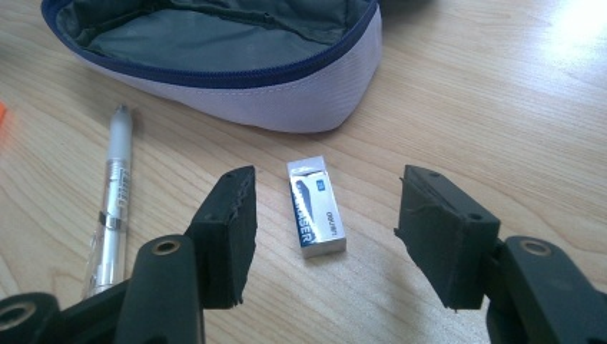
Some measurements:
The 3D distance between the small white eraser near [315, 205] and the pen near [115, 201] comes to 4 inches.
